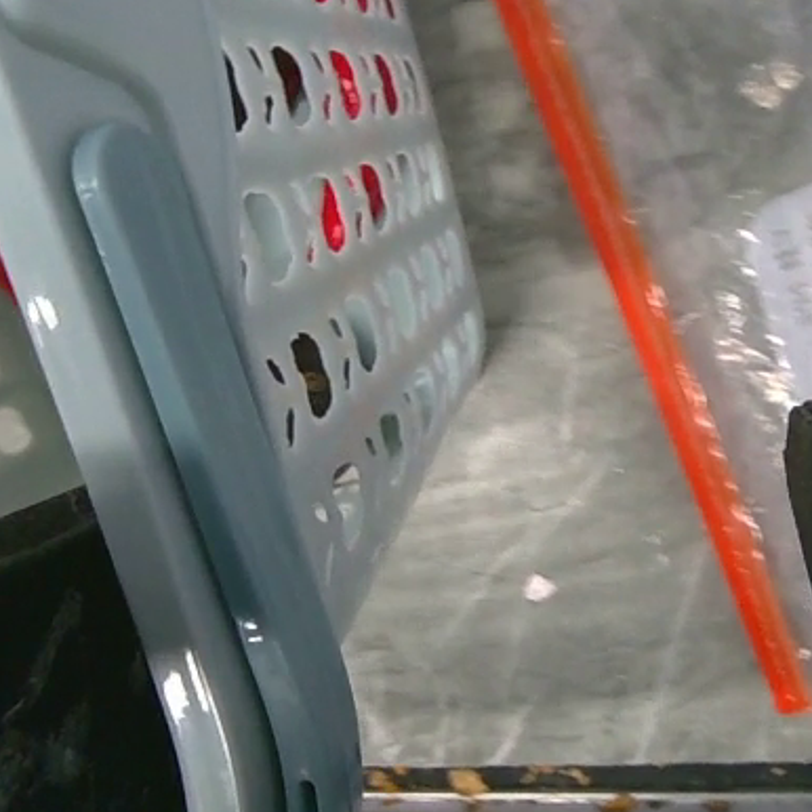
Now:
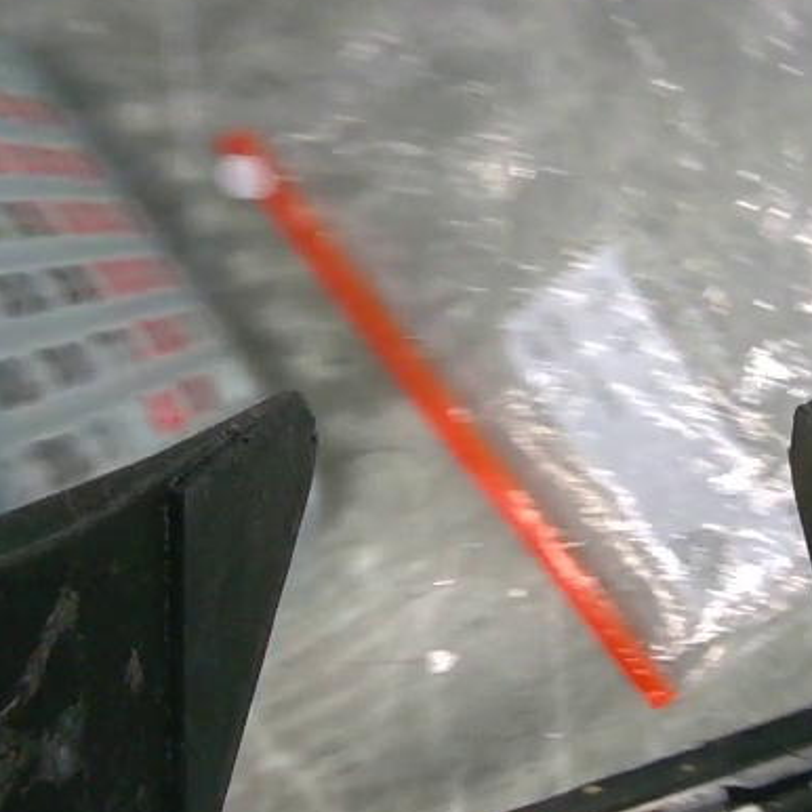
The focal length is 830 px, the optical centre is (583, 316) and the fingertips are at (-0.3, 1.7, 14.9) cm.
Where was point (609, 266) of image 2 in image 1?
out of view
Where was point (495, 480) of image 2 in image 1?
[675, 399]
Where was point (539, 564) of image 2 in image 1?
[694, 513]
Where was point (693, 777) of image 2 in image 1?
[779, 781]
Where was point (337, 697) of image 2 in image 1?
[405, 593]
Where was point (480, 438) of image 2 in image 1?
[673, 343]
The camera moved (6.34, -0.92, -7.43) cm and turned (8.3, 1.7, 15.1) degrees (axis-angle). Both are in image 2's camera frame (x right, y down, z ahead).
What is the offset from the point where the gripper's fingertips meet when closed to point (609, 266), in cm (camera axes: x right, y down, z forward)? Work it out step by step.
In image 1: out of view, so can't triangulate
Depth ≈ 29.8 cm
Right of the camera = (x − centre x) × depth ÷ focal length = (609 − 583) × 29.8 ÷ 830 = 0.9 cm
Down from the camera = (y − centre y) × depth ÷ focal length = (266 − 316) × 29.8 ÷ 830 = -1.8 cm
From the fingertips = (right, down, depth) − fingertips = (0.9, -1.8, 29.8) − (-0.3, 1.7, 14.9) = (1.2, -3.5, 14.9) cm
Would the fingertips close on that exact spot? no
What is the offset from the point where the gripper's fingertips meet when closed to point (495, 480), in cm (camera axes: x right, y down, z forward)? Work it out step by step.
In image 1: (675, 399)
Lens distortion: small
Without the rotation = (675, 399) rotated by (-8.3, -1.7, -15.1) degrees = (687, 497)
Shift in x = 687 − 495 = 192 px
Pixels from centre = 687 − 583 = 104 px
Depth = (focal length × move right − pixels from centre × move ahead) ÷ shift = (830 × 6.34 − 104 × (-7.43)) ÷ 192 = (5262.2 − (-772.72)) ÷ 192 = 6034.92 ÷ 192 = 31.4 cm
Right of the camera = (x − centre x) × depth ÷ focal length = (495 − 583) × 31.4 ÷ 830 = -3.3 cm
Down from the camera = (y − centre y) × depth ÷ focal length = (480 − 316) × 31.4 ÷ 830 = 6.2 cm
From the fingertips = (right, down, depth) − fingertips = (-3.3, 6.2, 31.4) − (-0.3, 1.7, 14.9) = (-3.0, 4.5, 16.5) cm
Would the fingertips close on that exact spot? no
